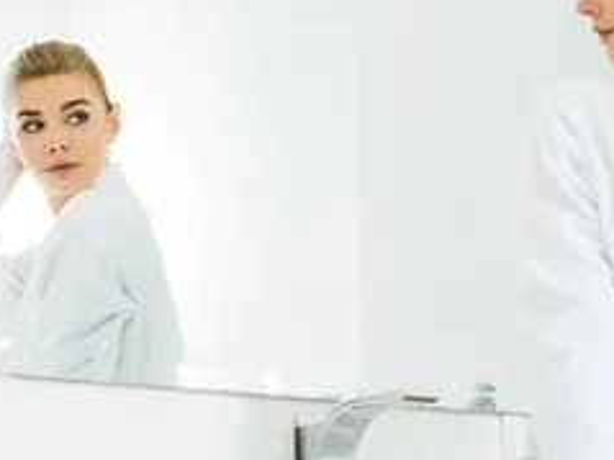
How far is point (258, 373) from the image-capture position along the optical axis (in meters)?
1.93

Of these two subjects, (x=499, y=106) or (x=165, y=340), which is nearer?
(x=165, y=340)

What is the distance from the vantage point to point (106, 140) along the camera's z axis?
184 cm

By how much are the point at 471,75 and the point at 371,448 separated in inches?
23.3

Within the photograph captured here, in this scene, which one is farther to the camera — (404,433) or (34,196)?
(404,433)

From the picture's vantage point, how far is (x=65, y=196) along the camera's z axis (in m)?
1.79

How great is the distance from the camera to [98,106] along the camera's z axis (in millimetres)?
1832

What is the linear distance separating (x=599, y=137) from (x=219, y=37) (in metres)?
0.48

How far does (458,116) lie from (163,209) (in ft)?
1.87

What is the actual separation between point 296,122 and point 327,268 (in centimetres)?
19

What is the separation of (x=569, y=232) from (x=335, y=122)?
1.33ft

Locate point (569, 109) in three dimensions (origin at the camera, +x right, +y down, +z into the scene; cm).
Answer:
(32, -15, 189)

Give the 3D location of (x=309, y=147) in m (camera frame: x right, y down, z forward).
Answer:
(0.00, -0.11, 2.03)

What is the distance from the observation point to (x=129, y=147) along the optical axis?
6.09 feet

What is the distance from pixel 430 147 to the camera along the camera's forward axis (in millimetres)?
2224

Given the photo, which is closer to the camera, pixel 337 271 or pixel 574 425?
pixel 574 425

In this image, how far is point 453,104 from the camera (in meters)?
2.27

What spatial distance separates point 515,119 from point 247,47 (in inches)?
21.2

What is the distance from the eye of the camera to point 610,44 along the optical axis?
77.3 inches

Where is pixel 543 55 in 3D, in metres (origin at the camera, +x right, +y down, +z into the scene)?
(0.37, -0.27, 2.41)

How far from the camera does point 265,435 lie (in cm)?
193
